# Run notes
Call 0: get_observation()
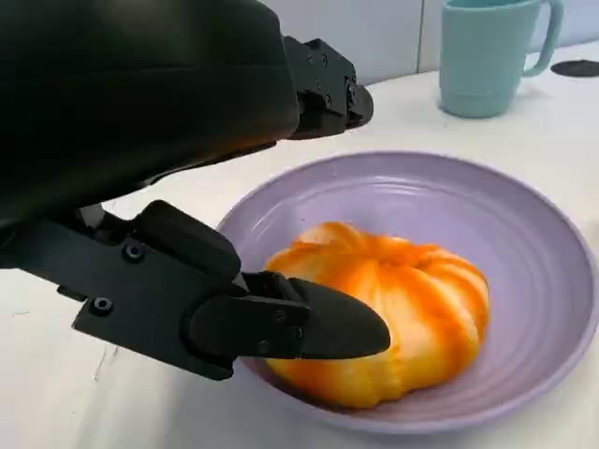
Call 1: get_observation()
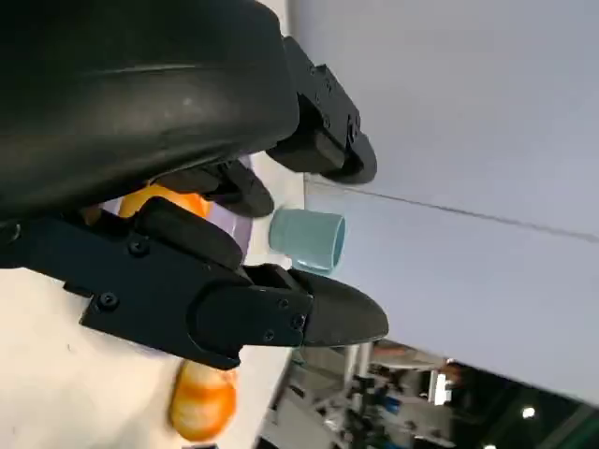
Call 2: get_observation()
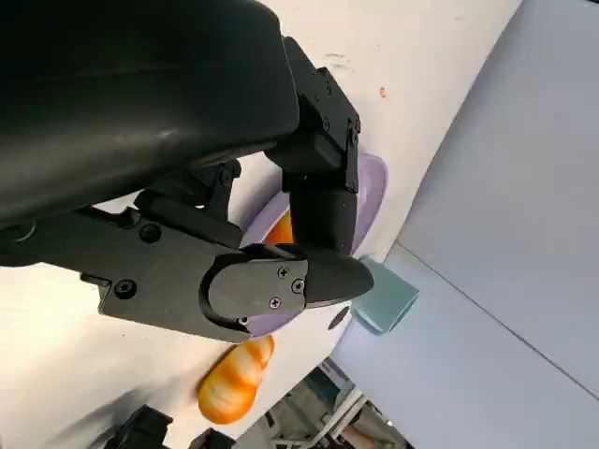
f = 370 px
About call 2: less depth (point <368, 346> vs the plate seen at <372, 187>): the plate seen at <372, 187>
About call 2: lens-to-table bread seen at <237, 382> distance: 0.354 meters
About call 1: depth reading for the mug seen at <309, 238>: 0.482 meters
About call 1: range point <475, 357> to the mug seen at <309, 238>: 0.406 meters
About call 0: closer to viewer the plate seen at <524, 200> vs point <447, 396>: point <447, 396>
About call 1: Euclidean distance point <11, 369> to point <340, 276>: 0.535 meters
